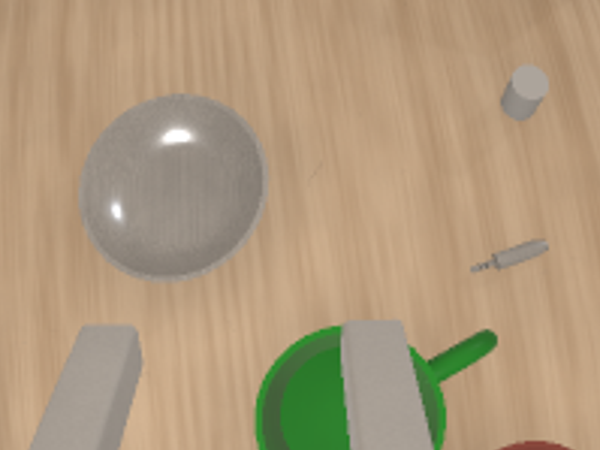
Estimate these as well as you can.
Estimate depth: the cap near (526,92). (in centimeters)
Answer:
Its depth is about 33.5 centimeters.
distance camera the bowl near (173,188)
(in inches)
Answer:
14.2 inches, roughly.
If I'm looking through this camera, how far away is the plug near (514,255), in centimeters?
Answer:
About 33.4 centimeters.
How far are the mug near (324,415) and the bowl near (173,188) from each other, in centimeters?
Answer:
14.4 centimeters
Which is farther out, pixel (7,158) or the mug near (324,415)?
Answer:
Probably pixel (7,158).
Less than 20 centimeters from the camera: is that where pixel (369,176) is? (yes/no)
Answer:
No.
